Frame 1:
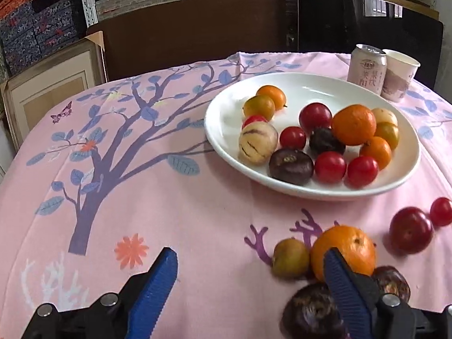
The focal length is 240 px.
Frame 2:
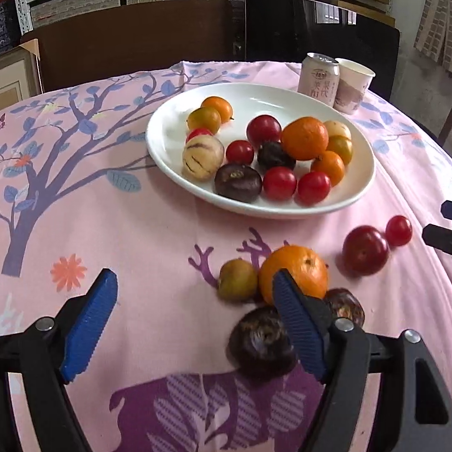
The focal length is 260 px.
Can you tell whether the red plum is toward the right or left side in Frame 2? right
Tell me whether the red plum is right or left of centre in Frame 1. right
